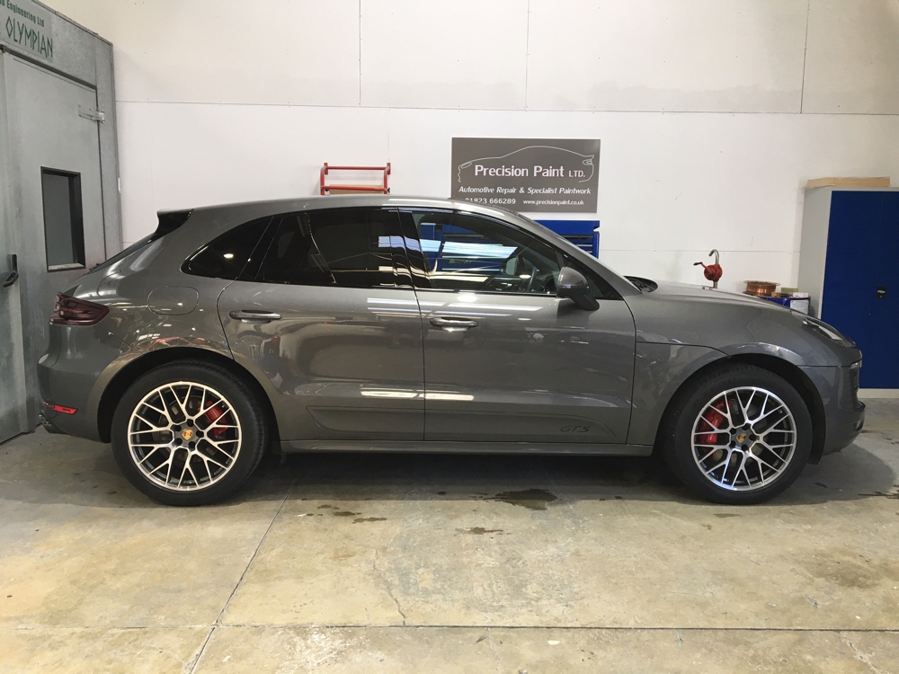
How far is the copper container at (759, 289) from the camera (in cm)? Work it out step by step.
Opposite edges: (746, 288), (776, 289)
True size ≈ 26.9 cm
Apparent size = √((776 − 746)² + (289 − 288)²) = 30 px
Focal length ≈ 630 px
Distance from the camera = focal length × true size / apparent size = 630 × 26.9 / 30 = 564.9 cm
